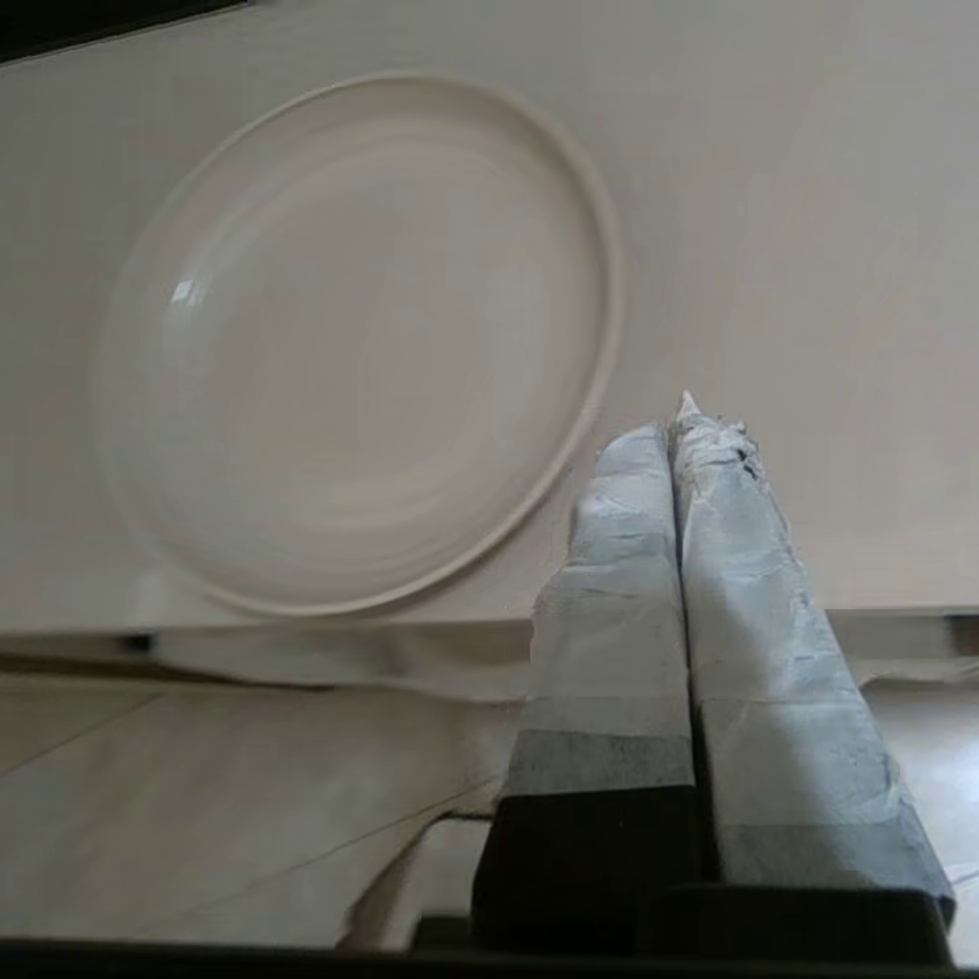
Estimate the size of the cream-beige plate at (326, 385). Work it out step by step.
Actual size ≈ 19.9 cm
Endpoints: (188, 577), (527, 109)
Size in the image = √((527 - 188)² + (577 - 109)²) = 578 px
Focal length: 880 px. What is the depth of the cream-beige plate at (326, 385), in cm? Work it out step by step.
Distance from the camera = focal length · actual size / size in the image = 880 · 19.9 / 578 = 30.3 cm
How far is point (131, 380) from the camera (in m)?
0.33
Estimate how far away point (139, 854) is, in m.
1.35
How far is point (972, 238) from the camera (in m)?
0.28
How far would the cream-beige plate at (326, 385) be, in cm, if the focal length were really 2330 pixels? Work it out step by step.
Distance from the camera = focal length · actual size / size in the image = 2330 · 19.9 / 578 = 80.2 cm
